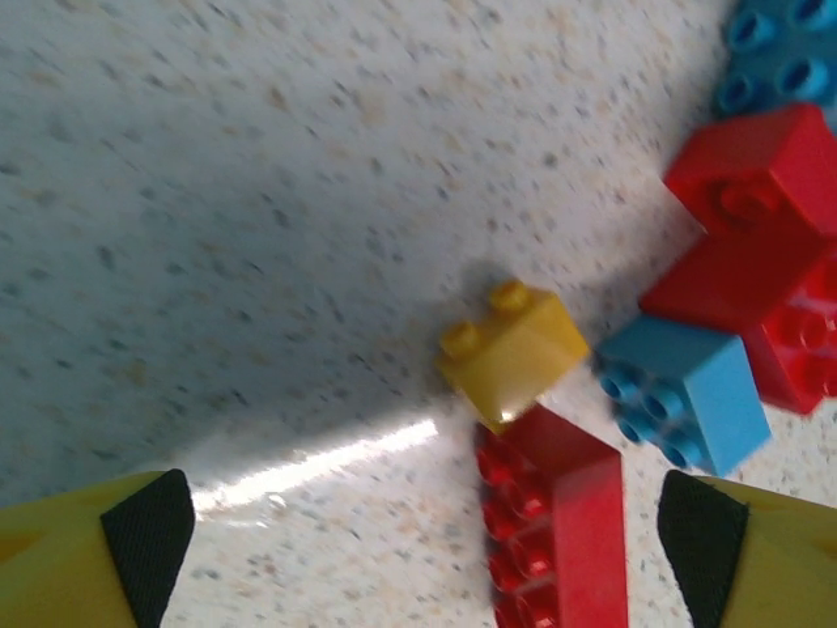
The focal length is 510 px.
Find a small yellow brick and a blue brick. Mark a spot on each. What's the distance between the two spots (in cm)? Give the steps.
Small yellow brick: pixel (513, 349), depth ≈ 11.8 cm
Blue brick: pixel (683, 395), depth ≈ 11.8 cm
Difference in the image plane ≈ 4.2 cm
Depth difference = 11.8 − 11.8 = 0.0 cm
Distance = √(difference in the image plane² + depth difference²) = √(4.2² + 0.0²) = 4.2 cm
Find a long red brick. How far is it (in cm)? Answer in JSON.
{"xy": [556, 522], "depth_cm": 10.9}
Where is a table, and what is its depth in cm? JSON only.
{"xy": [234, 196], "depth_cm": 10.7}
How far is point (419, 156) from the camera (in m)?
0.119
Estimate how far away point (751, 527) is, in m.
0.069
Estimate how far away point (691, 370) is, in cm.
11.7
